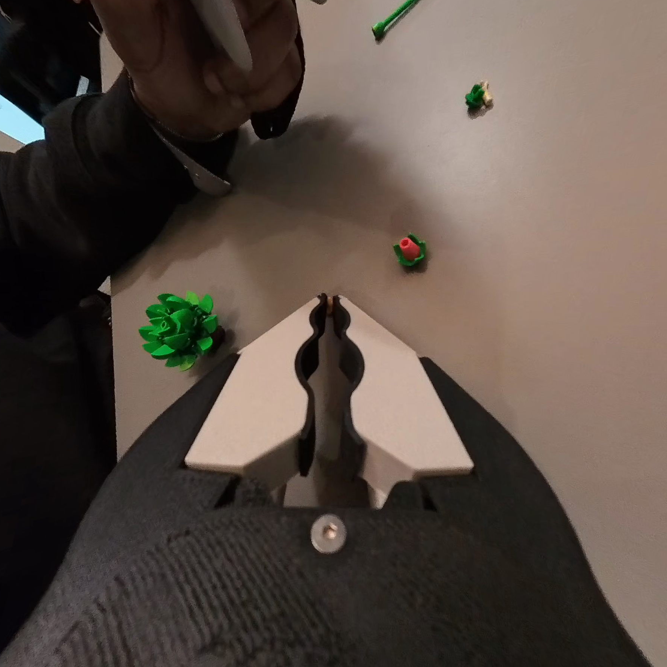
more distant of the green stem at pixel column 411, row 3 / the spot at column 123, row 148 ... the spot at column 123, row 148
closest between the spot at column 610, row 356 and the spot at column 444, row 276 ... the spot at column 610, row 356
the spot at column 360, row 248 behind the spot at column 660, row 300 (depth) ... 6.0 centimeters
estimated depth of the spot at column 255, row 184 ... 21.3 centimeters
